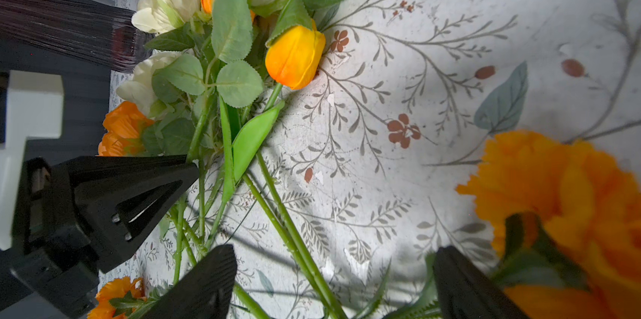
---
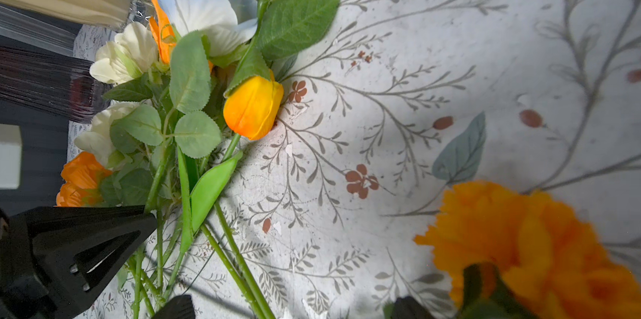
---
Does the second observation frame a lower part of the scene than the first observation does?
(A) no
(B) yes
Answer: (A)
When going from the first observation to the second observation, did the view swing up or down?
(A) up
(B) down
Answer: (A)
